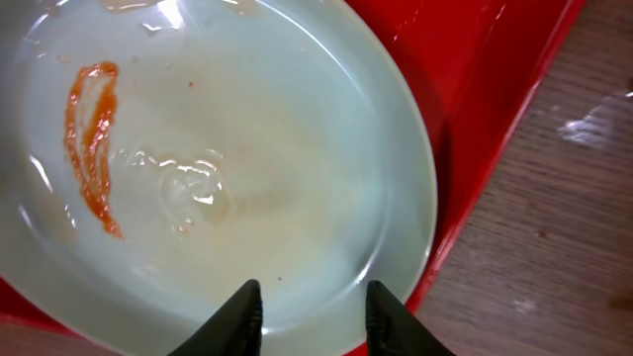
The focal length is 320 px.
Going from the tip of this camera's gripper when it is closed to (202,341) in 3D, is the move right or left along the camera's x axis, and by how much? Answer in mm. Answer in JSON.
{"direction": "left", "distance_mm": 21}

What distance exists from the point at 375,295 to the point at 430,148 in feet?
0.186

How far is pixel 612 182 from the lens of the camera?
4.88 inches

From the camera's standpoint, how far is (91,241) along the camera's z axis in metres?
0.148

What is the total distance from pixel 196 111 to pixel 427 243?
0.100 m

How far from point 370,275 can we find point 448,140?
6.6 cm

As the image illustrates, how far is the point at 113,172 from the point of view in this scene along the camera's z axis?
132mm

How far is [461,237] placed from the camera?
14.0 cm

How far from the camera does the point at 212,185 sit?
0.432 feet

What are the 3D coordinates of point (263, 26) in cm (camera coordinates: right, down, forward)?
(-1.6, -4.9, 10.5)

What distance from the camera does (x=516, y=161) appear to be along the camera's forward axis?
123 mm

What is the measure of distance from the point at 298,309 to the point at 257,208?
0.187ft

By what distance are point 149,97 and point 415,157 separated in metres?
0.100

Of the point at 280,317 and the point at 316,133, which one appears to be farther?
the point at 280,317

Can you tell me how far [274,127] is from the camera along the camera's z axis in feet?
0.393

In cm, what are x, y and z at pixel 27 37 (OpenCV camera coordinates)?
(-10.0, -4.9, 11.1)

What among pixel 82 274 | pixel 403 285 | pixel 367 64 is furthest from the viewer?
pixel 82 274

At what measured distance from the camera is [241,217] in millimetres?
137

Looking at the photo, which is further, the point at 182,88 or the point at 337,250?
the point at 337,250

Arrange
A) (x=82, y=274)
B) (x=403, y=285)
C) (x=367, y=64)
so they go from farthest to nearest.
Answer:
(x=82, y=274) > (x=403, y=285) > (x=367, y=64)

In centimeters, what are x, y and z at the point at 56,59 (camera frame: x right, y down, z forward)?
(-9.2, -4.2, 11.4)

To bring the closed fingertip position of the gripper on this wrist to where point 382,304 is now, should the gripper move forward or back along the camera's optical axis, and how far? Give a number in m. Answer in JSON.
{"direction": "back", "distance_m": 0.019}

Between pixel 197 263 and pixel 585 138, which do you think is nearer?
pixel 585 138

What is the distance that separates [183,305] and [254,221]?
0.064 m

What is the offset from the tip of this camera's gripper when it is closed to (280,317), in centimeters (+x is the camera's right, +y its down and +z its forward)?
(-1.6, 3.5, 6.3)

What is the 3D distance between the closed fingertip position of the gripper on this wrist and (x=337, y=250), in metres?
0.046

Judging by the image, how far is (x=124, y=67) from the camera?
11.4cm
